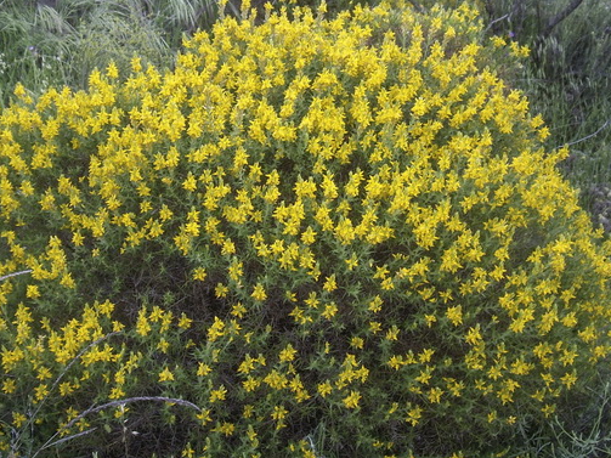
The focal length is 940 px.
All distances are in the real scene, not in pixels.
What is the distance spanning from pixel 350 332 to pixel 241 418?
1.21 ft

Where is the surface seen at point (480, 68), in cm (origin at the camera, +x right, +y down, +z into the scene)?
(76, -69, 406)

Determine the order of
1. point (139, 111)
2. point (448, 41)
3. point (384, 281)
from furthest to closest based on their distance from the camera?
1. point (448, 41)
2. point (139, 111)
3. point (384, 281)

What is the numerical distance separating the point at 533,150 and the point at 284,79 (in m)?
0.99

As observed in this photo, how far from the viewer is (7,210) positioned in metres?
2.78

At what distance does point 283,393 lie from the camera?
248 cm

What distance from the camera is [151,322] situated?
8.24 ft

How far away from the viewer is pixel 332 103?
9.03 ft

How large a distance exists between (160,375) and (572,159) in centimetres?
282

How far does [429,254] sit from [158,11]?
3144 millimetres

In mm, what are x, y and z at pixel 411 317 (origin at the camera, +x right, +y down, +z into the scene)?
(284, 238, 2528)

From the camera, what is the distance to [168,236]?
8.50 ft

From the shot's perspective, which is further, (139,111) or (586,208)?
(586,208)

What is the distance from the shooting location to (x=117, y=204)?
2.55m

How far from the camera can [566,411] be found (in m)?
2.76

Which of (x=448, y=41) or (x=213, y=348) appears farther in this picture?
(x=448, y=41)

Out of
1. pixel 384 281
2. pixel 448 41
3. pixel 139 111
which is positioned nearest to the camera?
pixel 384 281

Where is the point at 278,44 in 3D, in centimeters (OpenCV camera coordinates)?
(-9, -61, 314)

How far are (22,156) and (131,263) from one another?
1.93 feet

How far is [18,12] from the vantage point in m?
5.04

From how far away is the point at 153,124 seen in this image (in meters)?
2.65

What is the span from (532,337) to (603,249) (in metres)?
0.50

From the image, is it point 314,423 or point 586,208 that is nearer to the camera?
point 314,423
